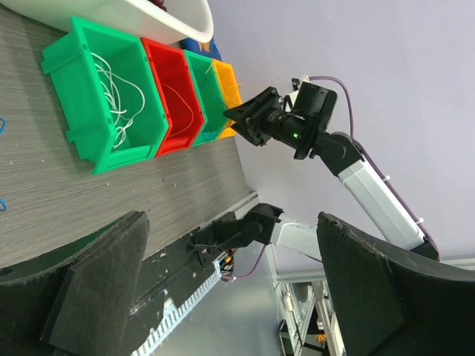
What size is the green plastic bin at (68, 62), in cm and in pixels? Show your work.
Real size ≈ 18.6 cm
Edge pixels: (80, 19), (128, 164)
Apparent size = √((128 − 80)² + (164 − 19)²) = 153 px
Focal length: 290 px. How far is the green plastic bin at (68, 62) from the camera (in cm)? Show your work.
Distance = focal length × real size / apparent size = 290 × 18.6 / 153 = 35.3 cm
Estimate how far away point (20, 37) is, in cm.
34.7
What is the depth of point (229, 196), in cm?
77.3
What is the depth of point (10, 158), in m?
0.311
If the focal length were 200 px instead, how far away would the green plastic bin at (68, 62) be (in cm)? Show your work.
Distance = focal length × real size / apparent size = 200 × 18.6 / 153 = 24.3 cm
